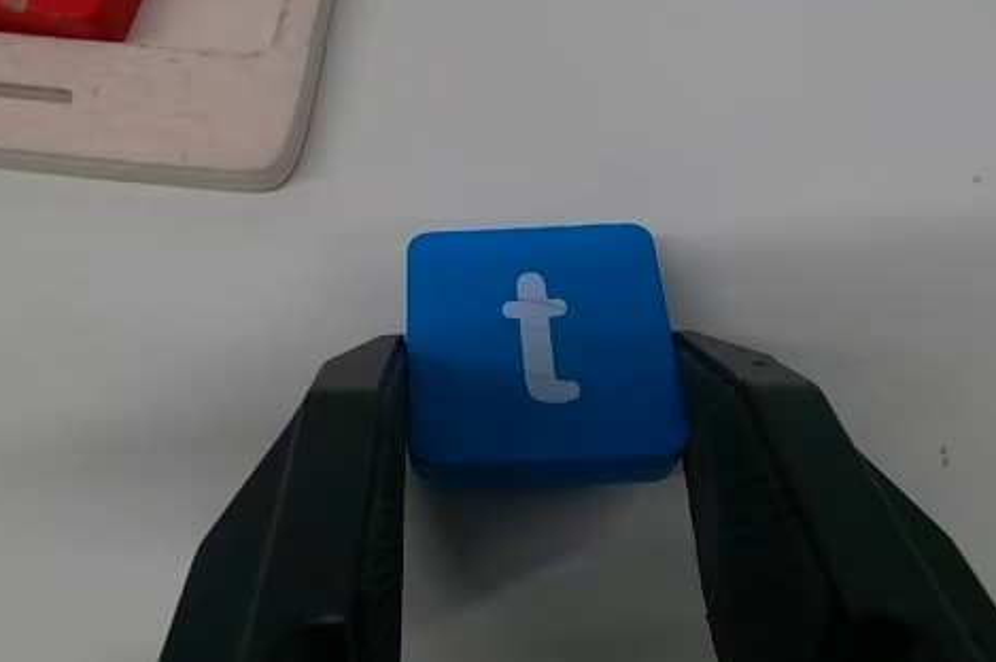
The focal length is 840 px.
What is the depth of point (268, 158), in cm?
12.3
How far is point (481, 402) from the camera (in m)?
0.10
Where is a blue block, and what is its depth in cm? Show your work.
Pixel: (540, 349)
Edges: (409, 362), (674, 350)
Apparent size = sqrt((674 - 409)^2 + (362 - 350)^2) = 265 px
Actual size ≈ 3.0 cm
Depth = focal length * actual size / apparent size = 840 * 3.0 / 265 = 9.5 cm
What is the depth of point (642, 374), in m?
0.10
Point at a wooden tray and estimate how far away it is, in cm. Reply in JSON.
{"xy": [200, 102], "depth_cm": 12.6}
